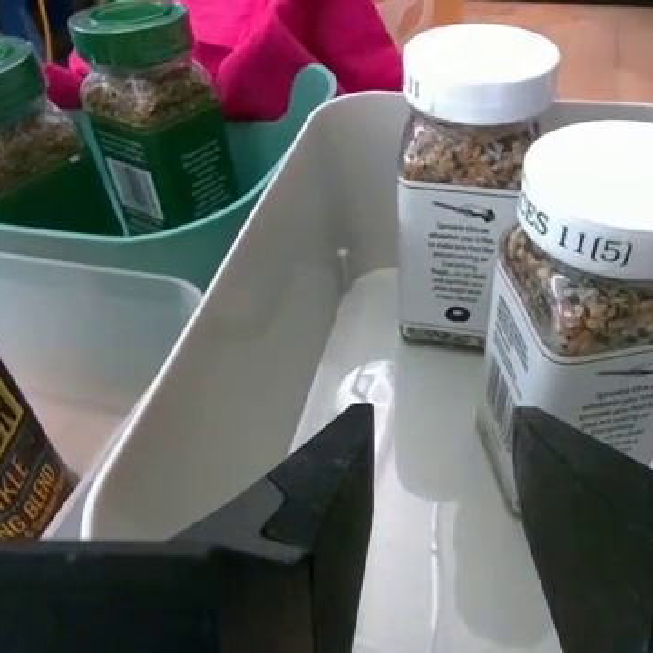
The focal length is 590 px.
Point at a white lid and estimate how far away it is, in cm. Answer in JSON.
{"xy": [481, 66], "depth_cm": 16.7}
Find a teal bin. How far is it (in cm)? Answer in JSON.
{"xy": [178, 253], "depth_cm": 17.4}
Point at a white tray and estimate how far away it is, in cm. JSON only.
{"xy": [291, 350], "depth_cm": 20.7}
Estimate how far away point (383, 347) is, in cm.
24.4
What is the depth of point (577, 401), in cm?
14.5
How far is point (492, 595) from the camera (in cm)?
17.3
